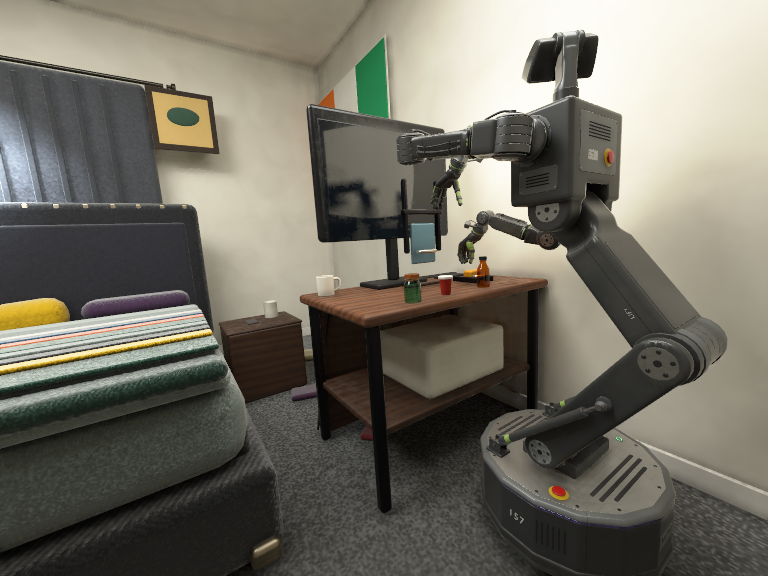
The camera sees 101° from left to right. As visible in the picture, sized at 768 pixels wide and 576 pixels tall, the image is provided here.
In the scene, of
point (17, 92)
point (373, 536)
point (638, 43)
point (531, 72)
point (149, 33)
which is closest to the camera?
point (531, 72)

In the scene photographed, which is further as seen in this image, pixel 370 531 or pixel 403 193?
pixel 403 193

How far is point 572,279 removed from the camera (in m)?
1.407

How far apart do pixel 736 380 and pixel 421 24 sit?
2316 millimetres

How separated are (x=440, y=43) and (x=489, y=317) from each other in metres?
1.616

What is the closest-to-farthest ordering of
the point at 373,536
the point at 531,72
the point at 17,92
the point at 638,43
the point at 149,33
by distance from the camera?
the point at 531,72, the point at 373,536, the point at 638,43, the point at 17,92, the point at 149,33

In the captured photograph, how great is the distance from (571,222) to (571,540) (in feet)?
2.636

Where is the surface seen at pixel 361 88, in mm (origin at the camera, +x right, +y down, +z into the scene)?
(-179, -1587, 2528)

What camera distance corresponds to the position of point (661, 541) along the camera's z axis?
2.594ft

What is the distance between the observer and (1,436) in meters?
0.645

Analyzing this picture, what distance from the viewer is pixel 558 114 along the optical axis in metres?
0.766

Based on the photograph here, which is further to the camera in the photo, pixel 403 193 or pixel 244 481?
pixel 403 193

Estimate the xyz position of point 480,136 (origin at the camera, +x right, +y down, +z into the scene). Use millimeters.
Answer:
(241, -378, 793)

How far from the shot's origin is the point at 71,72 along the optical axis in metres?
2.253

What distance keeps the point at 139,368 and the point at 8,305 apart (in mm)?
1791

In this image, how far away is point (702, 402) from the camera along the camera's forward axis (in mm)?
1100

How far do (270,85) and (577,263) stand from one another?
324.0 centimetres

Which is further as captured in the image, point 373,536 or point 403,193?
point 403,193

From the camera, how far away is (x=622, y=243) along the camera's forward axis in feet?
2.654

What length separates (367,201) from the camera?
4.732 feet

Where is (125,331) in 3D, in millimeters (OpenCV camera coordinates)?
(-937, 158, 1152)

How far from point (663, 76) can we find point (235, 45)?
3131 millimetres

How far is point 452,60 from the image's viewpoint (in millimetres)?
1795
